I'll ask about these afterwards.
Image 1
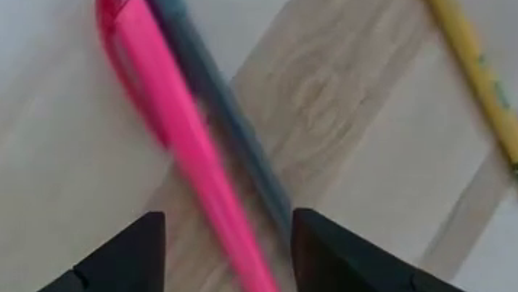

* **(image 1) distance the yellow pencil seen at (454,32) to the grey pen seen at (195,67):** 90 millimetres
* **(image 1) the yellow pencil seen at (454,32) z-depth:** 169 millimetres
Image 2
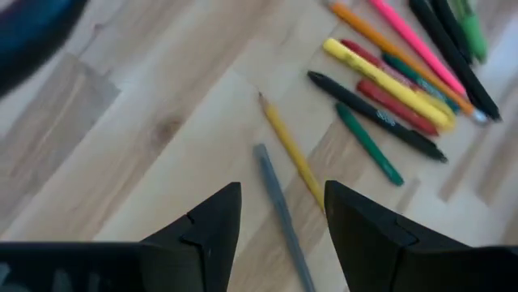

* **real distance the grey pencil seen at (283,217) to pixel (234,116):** 83 millimetres
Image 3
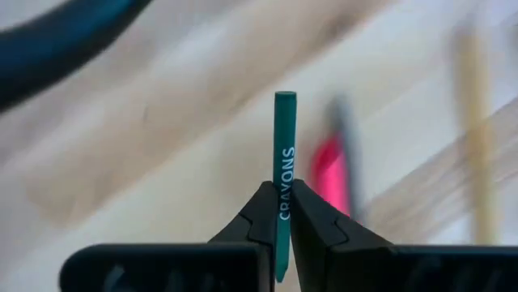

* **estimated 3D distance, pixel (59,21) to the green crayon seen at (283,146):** 127 millimetres
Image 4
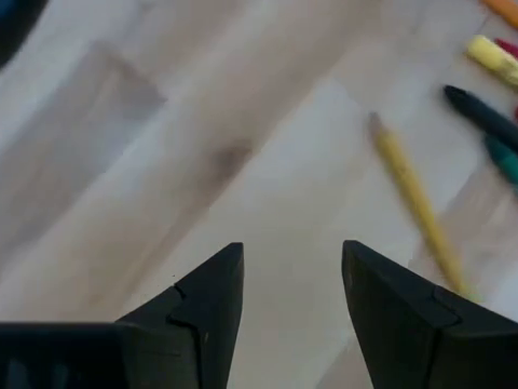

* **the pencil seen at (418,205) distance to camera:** 164 millimetres
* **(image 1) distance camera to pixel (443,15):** 168 millimetres
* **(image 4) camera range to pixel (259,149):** 156 millimetres
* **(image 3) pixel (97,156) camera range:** 137 millimetres
